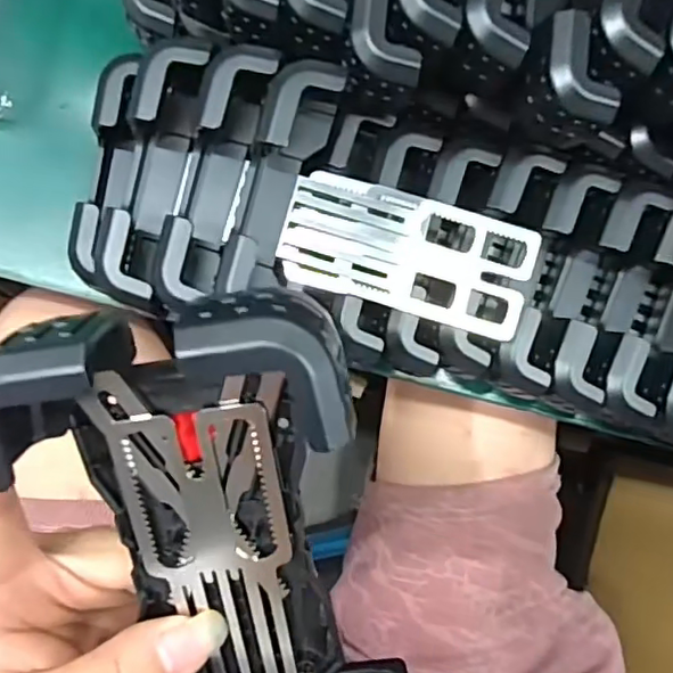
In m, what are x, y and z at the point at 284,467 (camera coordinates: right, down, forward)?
(-0.014, 0.035, 0.176)

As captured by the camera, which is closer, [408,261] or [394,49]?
[394,49]

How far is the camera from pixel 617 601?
24.90 inches

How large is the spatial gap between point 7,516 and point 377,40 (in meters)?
0.191

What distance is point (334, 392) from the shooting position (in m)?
0.141

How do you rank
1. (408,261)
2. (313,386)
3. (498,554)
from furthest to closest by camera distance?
(498,554)
(408,261)
(313,386)

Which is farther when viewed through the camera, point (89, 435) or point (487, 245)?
point (487, 245)

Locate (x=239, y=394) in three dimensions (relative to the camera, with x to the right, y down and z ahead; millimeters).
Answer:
(-25, 15, 172)

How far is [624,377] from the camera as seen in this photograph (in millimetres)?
278

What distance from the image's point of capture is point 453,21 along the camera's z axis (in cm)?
23.7

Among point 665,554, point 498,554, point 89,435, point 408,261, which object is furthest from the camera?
point 665,554

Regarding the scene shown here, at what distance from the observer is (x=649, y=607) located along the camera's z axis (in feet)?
2.014

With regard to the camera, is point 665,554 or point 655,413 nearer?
point 655,413

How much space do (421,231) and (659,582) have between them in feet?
1.677

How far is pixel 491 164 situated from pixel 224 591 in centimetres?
19.3

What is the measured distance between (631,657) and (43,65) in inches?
25.85

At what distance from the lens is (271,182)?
25.8 cm

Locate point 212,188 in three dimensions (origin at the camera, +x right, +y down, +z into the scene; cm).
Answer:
(-4.8, -5.6, 26.3)

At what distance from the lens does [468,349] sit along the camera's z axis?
27.3cm

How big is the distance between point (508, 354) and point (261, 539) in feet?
0.458

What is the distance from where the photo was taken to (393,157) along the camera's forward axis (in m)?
0.276

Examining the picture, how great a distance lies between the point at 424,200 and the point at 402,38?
0.188 ft

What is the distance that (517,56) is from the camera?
23.8 cm
